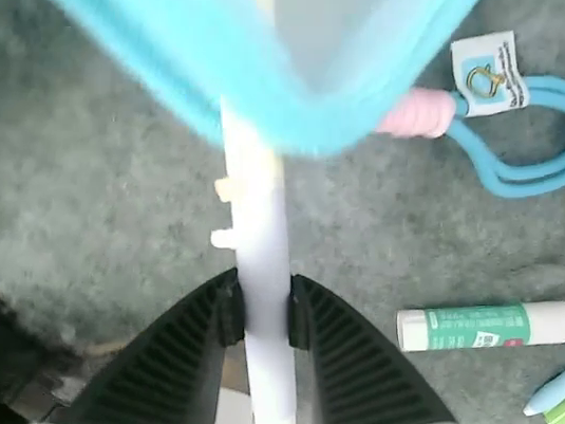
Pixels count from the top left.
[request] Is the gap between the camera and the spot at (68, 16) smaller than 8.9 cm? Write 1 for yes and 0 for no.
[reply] 0
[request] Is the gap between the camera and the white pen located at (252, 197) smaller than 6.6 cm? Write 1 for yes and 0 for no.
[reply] 0
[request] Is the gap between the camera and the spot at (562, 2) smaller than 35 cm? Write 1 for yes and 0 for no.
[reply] 1
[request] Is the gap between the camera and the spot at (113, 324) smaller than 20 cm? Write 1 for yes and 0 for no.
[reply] 0
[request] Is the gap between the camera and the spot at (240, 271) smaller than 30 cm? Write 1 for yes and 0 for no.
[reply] 1
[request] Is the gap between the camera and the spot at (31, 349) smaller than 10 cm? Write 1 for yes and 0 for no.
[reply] 0
